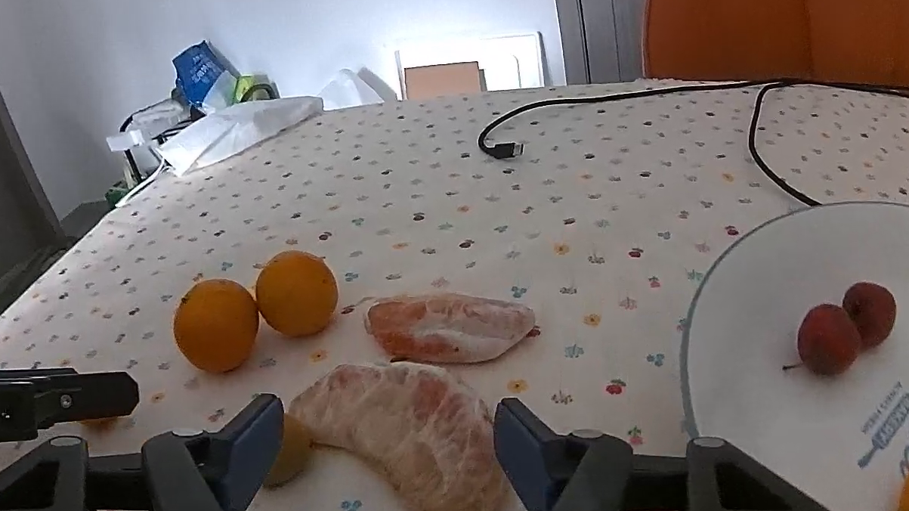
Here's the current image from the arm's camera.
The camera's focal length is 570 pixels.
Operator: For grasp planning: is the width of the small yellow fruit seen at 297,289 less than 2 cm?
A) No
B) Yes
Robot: A) No
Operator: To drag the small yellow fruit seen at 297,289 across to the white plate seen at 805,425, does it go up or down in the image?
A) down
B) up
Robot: A) down
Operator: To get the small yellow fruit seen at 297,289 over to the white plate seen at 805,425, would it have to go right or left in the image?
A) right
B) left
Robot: A) right
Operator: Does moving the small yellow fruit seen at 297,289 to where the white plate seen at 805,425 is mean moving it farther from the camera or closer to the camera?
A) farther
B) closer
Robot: B) closer
